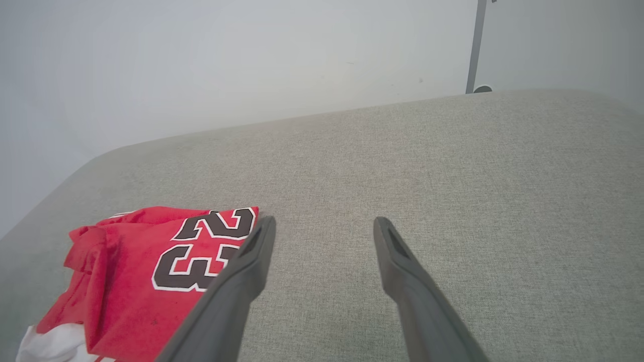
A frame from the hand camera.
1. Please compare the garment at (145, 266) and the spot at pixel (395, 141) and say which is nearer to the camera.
The garment at (145, 266).
